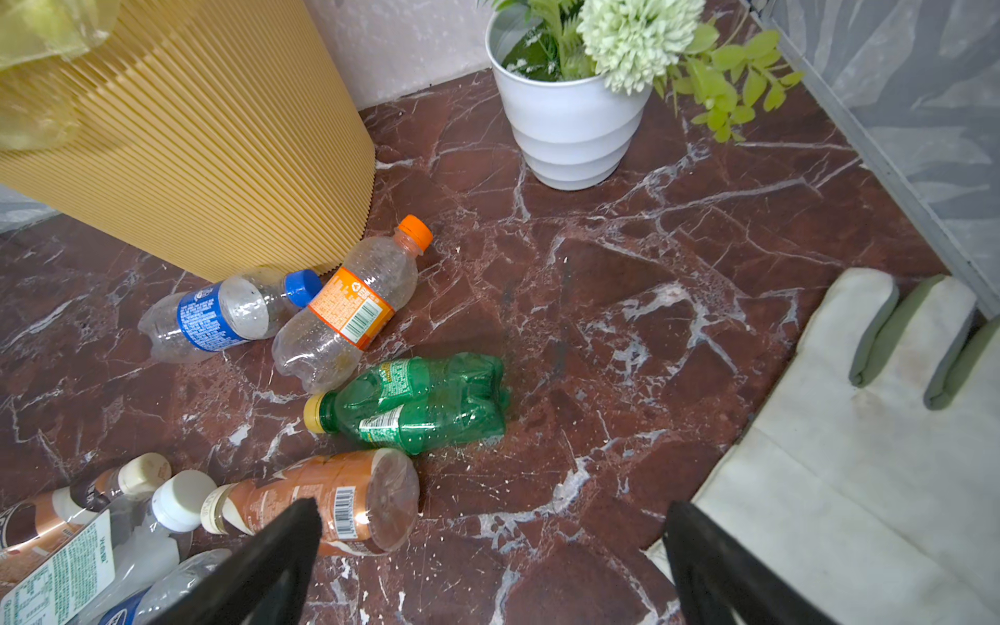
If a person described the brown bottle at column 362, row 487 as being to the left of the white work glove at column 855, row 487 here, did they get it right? yes
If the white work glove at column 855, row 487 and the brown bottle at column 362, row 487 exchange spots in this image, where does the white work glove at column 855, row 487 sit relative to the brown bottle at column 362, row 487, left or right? left
